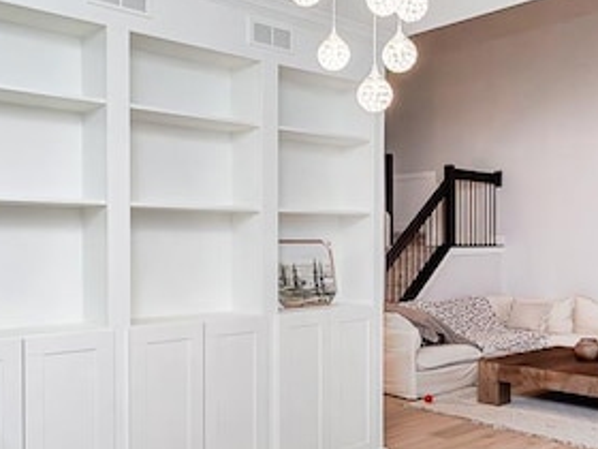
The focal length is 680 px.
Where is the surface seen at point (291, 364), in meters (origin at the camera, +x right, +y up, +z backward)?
(-0.04, -0.74, -3.56)

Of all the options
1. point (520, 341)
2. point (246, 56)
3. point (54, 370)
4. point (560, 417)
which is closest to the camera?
point (54, 370)

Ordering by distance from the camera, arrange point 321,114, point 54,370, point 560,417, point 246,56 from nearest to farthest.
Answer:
point 54,370
point 246,56
point 321,114
point 560,417

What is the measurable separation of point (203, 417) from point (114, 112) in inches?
57.6

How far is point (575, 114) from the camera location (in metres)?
7.60

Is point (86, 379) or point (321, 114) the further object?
point (321, 114)

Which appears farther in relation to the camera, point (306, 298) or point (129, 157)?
point (306, 298)

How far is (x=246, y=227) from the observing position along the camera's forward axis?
3604 millimetres

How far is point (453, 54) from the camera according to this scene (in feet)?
28.9

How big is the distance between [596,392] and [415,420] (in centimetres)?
132

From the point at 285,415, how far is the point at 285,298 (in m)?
0.64

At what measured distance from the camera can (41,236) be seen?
3.08 m

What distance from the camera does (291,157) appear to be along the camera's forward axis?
400cm

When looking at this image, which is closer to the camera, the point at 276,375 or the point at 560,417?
the point at 276,375

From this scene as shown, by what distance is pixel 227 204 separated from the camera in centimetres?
360

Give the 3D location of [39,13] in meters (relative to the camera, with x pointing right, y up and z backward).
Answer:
(-1.07, 0.86, -2.86)

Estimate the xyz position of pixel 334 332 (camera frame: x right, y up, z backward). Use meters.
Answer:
(0.20, -0.61, -3.79)

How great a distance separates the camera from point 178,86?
11.6ft

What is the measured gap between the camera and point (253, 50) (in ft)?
11.5

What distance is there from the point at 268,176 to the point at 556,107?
17.6ft

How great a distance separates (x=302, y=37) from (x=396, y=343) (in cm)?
290

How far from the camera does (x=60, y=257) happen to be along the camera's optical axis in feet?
10.3

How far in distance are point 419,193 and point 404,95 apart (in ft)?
4.67
